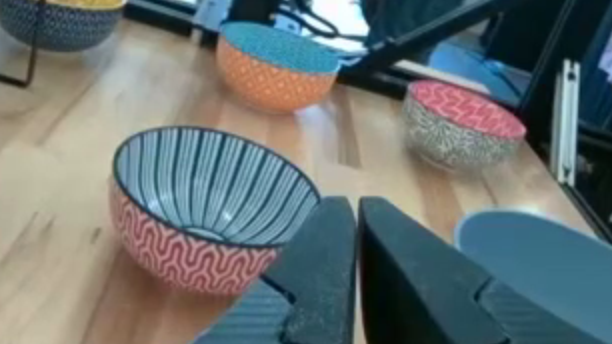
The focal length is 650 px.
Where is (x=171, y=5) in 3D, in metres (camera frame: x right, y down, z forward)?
(-0.169, -0.208, 0.790)

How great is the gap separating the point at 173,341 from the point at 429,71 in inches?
24.05

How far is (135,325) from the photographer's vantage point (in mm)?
333

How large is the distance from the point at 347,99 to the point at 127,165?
1.325ft

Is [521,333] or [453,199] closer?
[521,333]

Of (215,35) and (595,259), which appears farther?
(215,35)

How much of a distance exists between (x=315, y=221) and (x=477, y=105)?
0.623 m

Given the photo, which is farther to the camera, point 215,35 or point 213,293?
point 215,35

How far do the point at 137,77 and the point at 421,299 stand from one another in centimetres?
57.1

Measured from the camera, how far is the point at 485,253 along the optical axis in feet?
1.359

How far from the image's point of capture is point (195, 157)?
418mm

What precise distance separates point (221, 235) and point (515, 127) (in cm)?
36.5

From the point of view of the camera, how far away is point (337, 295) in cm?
7.2

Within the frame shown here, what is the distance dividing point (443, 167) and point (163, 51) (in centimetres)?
31.9

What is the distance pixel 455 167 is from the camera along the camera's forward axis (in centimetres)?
62.6

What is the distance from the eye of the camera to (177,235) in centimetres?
31.8

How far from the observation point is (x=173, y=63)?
66.9 centimetres

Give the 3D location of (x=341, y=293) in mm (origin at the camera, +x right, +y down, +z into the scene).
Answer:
(4, 13, 72)

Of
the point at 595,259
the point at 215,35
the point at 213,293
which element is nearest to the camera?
the point at 213,293

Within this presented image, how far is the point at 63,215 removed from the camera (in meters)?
0.389

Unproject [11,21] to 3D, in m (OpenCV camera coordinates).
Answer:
(-0.259, -0.132, 0.551)

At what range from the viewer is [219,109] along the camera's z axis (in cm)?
60.2

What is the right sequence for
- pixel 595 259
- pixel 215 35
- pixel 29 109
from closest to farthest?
pixel 595 259, pixel 29 109, pixel 215 35
